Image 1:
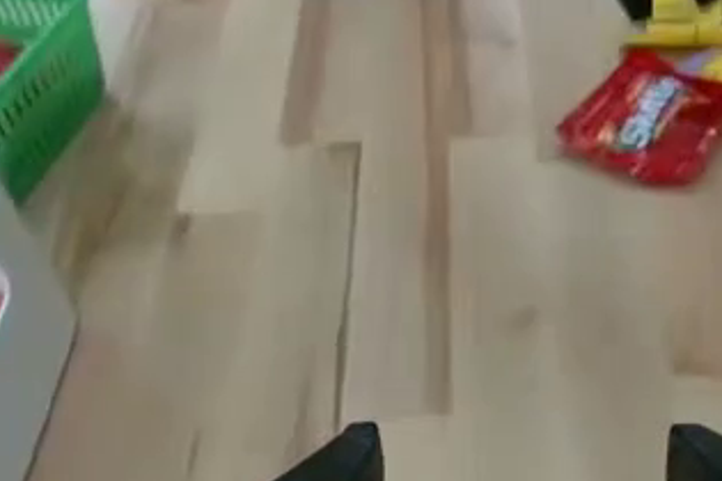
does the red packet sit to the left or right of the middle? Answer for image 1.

right

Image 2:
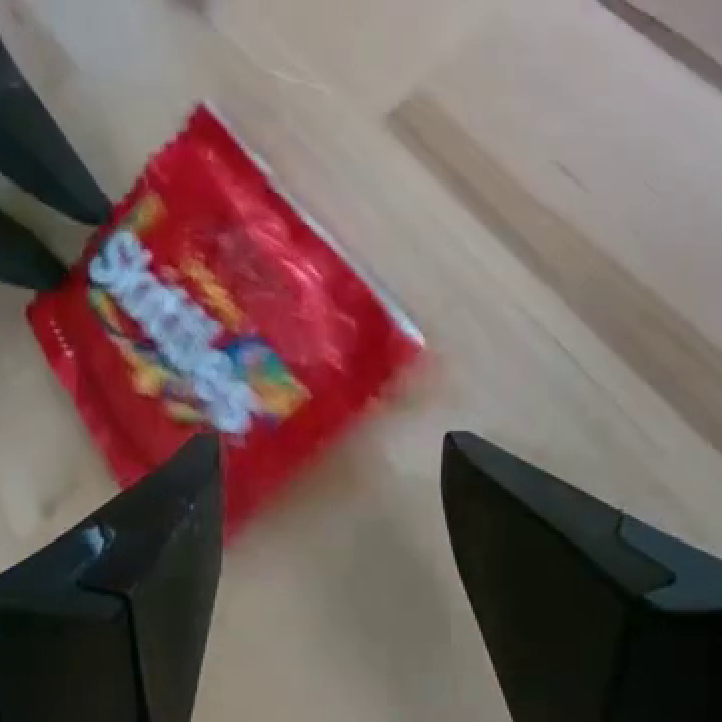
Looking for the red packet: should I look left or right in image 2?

left

